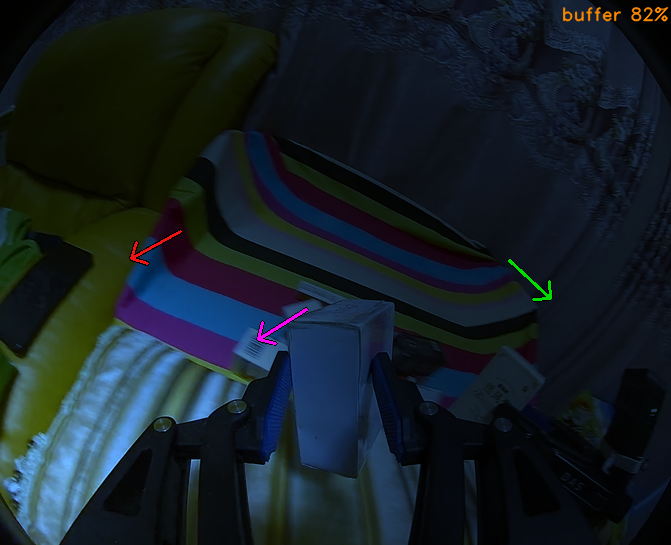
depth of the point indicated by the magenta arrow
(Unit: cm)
25.3 cm, roughly.
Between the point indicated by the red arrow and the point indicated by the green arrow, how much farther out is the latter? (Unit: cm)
That's about 35.6 cm.
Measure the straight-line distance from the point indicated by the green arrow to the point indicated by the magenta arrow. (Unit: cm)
Looks like 88.7 cm.
